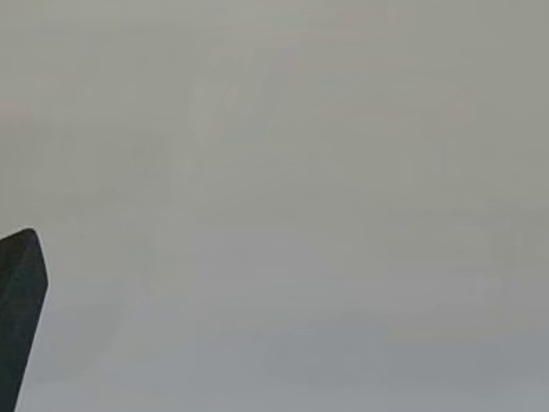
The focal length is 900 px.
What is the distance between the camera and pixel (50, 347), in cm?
38.6 centimeters
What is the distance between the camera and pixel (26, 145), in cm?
51.8 centimeters
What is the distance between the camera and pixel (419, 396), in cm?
35.5 centimeters
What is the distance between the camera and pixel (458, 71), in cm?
57.8 centimeters
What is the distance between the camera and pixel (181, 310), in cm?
40.1 centimeters
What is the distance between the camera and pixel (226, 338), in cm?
38.7 centimeters
